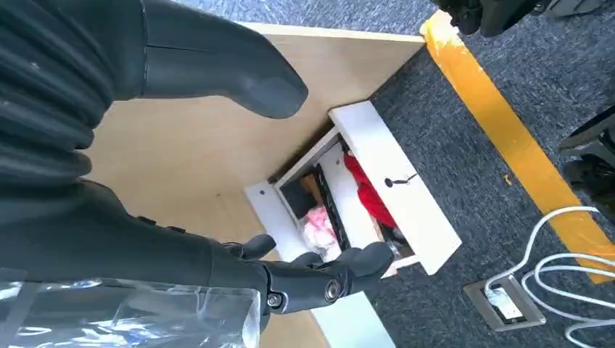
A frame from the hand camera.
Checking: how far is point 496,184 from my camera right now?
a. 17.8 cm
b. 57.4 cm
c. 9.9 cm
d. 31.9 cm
b
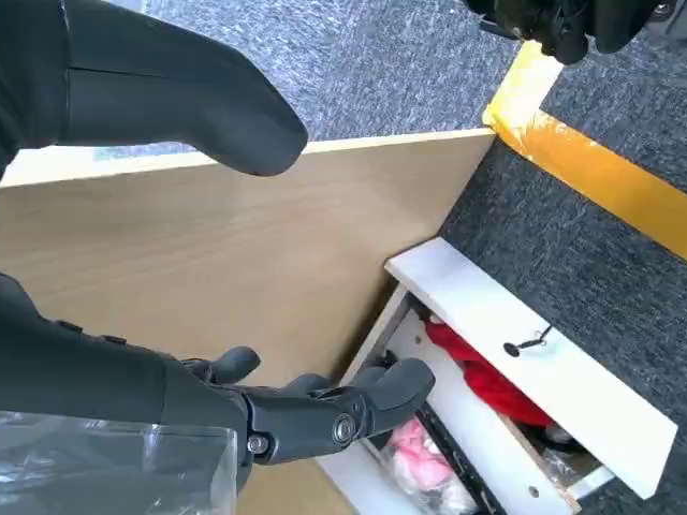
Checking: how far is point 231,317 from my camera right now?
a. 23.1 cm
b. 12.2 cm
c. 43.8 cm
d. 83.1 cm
c
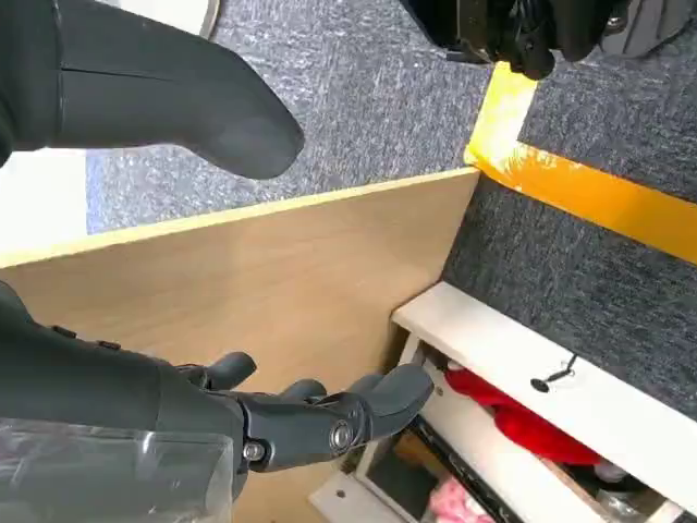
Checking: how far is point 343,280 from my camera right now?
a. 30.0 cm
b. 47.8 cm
b
